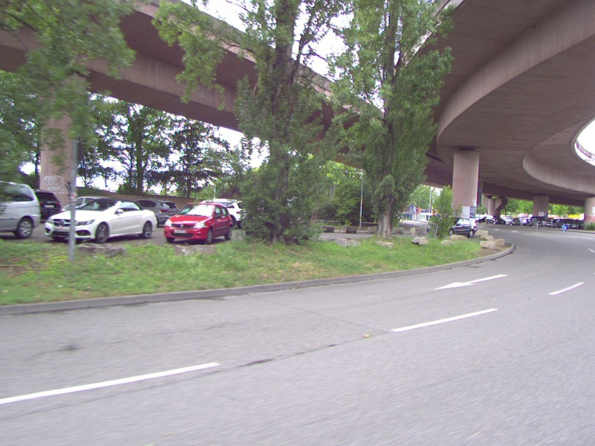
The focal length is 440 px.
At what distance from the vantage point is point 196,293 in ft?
27.4

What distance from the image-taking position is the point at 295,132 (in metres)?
12.8

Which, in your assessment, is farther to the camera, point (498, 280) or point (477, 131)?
point (477, 131)

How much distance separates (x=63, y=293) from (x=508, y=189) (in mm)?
85797

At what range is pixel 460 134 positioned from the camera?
3772 centimetres

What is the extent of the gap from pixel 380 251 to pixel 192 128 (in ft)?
102

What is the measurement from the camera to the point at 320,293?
355 inches

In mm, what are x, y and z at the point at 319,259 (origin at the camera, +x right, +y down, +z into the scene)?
(602, 1005, 12590)

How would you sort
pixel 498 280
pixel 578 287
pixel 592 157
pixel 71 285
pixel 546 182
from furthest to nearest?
1. pixel 546 182
2. pixel 592 157
3. pixel 498 280
4. pixel 578 287
5. pixel 71 285

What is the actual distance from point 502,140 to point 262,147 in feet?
98.9

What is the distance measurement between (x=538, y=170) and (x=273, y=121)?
51.4 meters

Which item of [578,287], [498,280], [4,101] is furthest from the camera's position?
[498,280]

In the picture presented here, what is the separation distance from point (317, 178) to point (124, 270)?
287 inches

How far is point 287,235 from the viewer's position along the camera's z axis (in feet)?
48.0

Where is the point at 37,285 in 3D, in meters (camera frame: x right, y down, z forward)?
(-4.51, 1.05, 7.22)

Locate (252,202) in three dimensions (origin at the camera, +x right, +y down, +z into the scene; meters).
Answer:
(-1.45, -0.63, 13.73)

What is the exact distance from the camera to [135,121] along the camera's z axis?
118ft

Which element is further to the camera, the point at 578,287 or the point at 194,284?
the point at 578,287

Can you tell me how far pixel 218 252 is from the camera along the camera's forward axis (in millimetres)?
11689

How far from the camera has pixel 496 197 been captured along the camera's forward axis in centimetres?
8158

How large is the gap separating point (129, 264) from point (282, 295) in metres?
3.78

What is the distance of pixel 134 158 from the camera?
37.3 m

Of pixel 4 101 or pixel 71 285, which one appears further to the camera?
pixel 4 101
